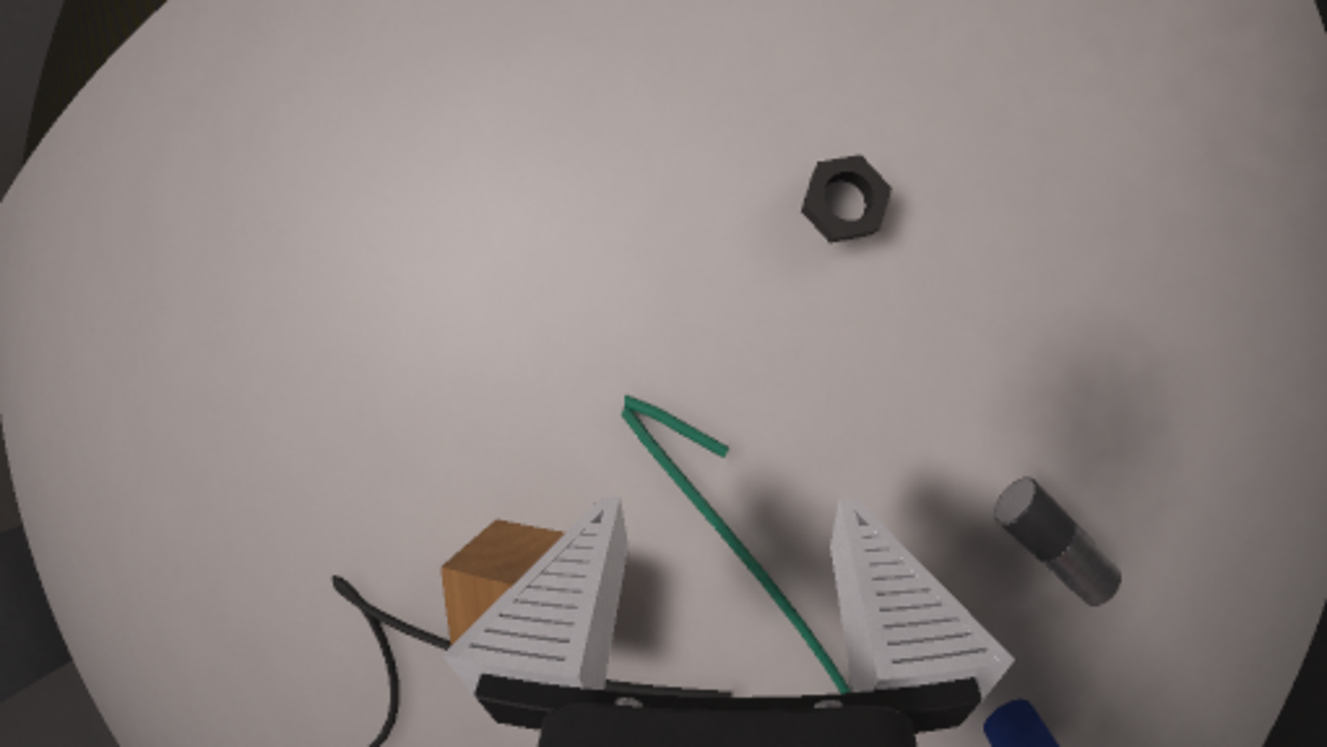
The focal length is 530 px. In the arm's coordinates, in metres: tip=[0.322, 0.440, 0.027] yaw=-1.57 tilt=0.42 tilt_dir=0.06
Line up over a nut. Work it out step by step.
Nut: pixel (857, 178)
Where the gripper would land: (734, 463)
Gap right in the picture: about 0.041 m
Gap up in the picture: about 0.098 m
Picture right, in the arm's axes = (cos(yaw), sin(yaw)) = (cos(-1.57), sin(-1.57)) = (0.001, -1.000)
Picture up, in the arm's axes = (-sin(yaw), cos(yaw)) = (1.000, 0.001)
Move = gap right * picture right + gap up * picture up = 0.041 * (0.001, -1.000) + 0.098 * (1.000, 0.001) = (0.098, -0.041) m
Goal = tip + move = (0.322, 0.440) + (0.098, -0.041) = (0.420, 0.399) m
Distance to move = sqrt(0.098^2 + (-0.041)^2) = 0.106 m
Lined up before moving (within 0.02 m)? 0.106 >= 0.02, so no
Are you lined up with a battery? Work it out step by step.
Battery: pixel (1057, 542)
Where the gripper would land: (734, 463)
Gap right in the picture: about 0.120 m
Gap up in the picture: about -0.028 m
Picture right, in the arm's axes = (cos(yaw), sin(yaw)) = (cos(-1.57), sin(-1.57)) = (0.001, -1.000)
Picture up, in the arm's axes = (-sin(yaw), cos(yaw)) = (1.000, 0.001)
Move = gap right * picture right + gap up * picture up = 0.120 * (0.001, -1.000) + (-0.028) * (1.000, 0.001) = (-0.028, -0.120) m
Goal = tip + move = (0.322, 0.440) + (-0.028, -0.120) = (0.294, 0.320) m
Distance to move = sqrt((-0.028)^2 + (-0.120)^2) = 0.123 m
Lined up (within 0.02 m)? 0.123 >= 0.02, so no
